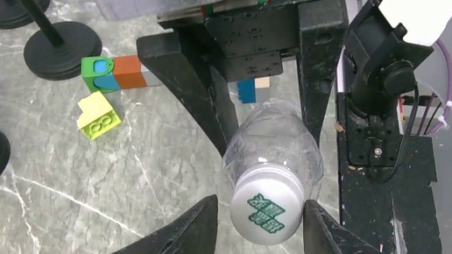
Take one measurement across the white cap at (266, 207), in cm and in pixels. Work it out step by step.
True size ≈ 3.4 cm
Opposite edges: (260, 244), (274, 164)
Size in pixels = sqrt((274 - 260)^2 + (244 - 164)^2) = 81 px
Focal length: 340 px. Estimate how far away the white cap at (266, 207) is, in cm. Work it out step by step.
Distance from the camera = focal length * true size / size in pixels = 340 * 3.4 / 81 = 14.3 cm
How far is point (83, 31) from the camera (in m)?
0.527
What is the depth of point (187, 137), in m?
0.460
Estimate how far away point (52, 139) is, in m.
0.456
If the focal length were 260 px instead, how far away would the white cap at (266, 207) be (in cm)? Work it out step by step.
Distance from the camera = focal length * true size / size in pixels = 260 * 3.4 / 81 = 10.9 cm
